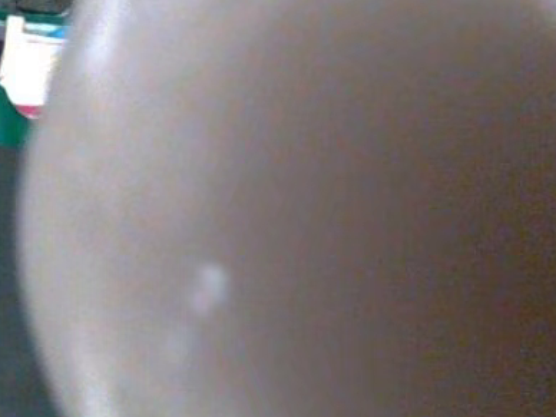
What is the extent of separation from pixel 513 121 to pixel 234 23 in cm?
5.5

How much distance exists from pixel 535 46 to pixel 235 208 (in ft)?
0.219

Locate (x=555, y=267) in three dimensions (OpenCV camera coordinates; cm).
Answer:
(4.6, 1.0, 9.8)

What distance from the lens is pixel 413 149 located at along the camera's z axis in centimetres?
9.9

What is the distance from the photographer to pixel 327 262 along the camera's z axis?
92 millimetres

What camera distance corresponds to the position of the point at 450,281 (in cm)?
9.3

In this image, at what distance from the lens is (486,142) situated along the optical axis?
0.102 m

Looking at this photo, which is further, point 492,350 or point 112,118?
point 112,118

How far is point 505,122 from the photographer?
104 mm

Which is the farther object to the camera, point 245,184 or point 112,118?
point 112,118

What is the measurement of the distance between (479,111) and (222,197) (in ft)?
0.156

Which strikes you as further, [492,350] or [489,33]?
[489,33]

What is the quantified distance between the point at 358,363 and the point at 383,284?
0.51 inches

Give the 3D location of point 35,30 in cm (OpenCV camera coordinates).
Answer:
(-37.2, -27.2, 88.1)

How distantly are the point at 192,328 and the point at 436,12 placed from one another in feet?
0.242

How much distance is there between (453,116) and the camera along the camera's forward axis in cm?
10.2

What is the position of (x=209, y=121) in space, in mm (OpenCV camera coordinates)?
(-12, -16, 106)

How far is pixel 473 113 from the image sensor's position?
0.339ft

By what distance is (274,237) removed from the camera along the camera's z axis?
0.094 m

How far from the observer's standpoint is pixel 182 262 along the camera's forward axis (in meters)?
0.099
